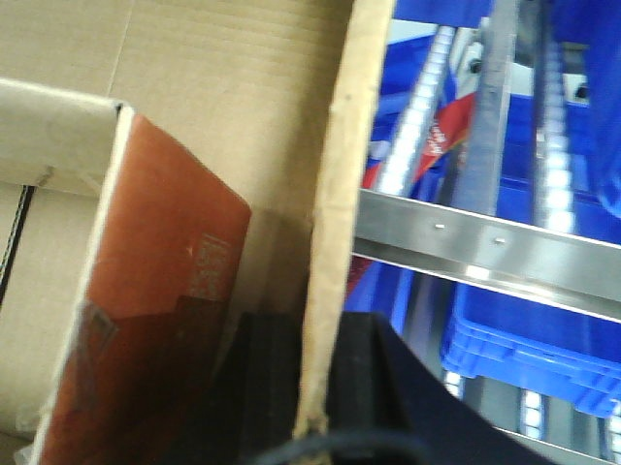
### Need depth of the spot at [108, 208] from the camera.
0.094 m

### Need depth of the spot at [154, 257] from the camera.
0.116 m

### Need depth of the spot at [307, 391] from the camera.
0.082 m

